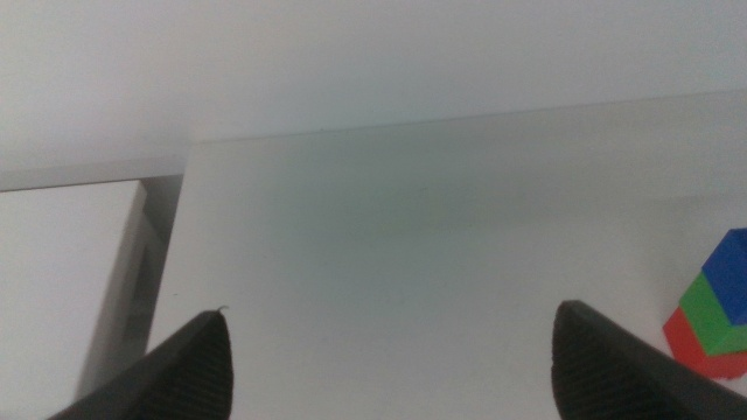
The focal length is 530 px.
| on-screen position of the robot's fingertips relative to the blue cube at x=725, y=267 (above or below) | below |
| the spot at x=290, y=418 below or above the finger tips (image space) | below |
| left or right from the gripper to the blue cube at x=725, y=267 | right |
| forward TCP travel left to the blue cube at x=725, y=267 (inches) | 9.2 |
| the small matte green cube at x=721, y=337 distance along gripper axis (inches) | 9.0 |
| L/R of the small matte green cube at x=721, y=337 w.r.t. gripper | right |
